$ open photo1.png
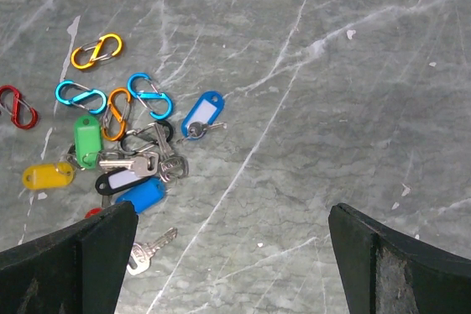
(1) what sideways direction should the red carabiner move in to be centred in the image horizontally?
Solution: right
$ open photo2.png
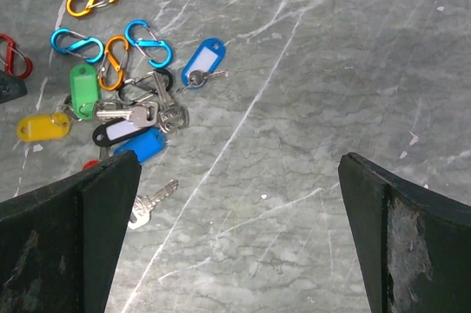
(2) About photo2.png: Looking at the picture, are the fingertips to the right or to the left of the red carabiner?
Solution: right
